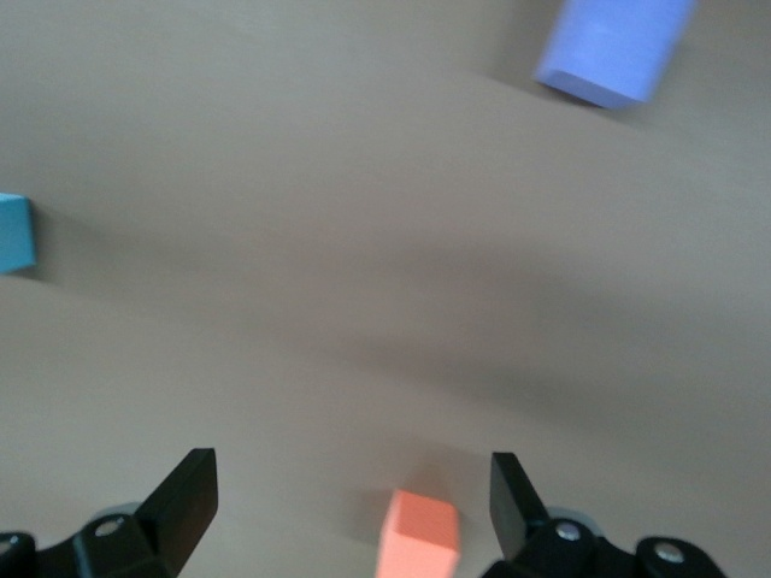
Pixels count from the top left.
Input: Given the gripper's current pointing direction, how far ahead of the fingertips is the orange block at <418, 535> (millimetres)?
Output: 240 millimetres
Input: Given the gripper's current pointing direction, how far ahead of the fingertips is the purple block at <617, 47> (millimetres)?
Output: 145 millimetres
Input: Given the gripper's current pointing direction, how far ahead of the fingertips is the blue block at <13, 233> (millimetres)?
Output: 251 millimetres
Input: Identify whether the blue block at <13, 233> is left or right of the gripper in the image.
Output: Left
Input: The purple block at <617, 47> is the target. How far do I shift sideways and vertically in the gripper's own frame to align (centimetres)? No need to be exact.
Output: Right: 15 centimetres and up: 20 centimetres
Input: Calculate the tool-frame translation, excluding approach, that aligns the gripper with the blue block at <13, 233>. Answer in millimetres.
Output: Left: 312 millimetres and up: 82 millimetres
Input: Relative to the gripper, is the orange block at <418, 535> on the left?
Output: No
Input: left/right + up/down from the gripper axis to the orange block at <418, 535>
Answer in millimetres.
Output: Right: 41 millimetres and down: 193 millimetres
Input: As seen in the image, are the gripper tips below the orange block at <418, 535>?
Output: No
